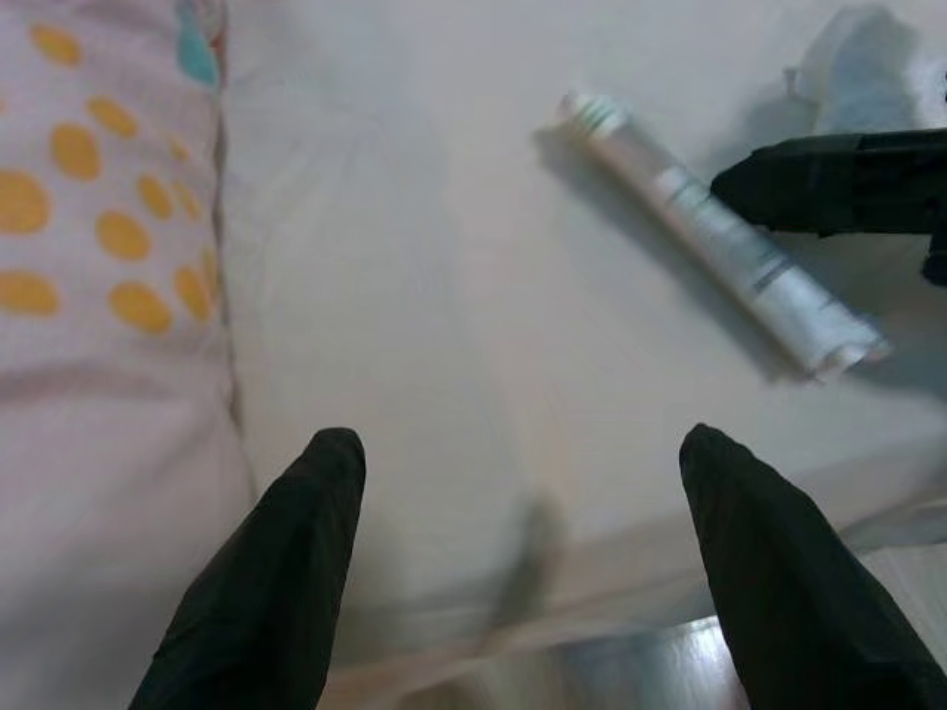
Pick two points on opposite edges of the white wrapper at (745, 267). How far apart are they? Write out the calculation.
Physical span ~ 14.1 cm
Edge pixels: (561, 105), (854, 363)
Span in pixels = sqrt((854 - 561)**2 + (363 - 105)**2) = 390 px
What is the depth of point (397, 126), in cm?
24.4
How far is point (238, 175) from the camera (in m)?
0.243
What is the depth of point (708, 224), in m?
0.205
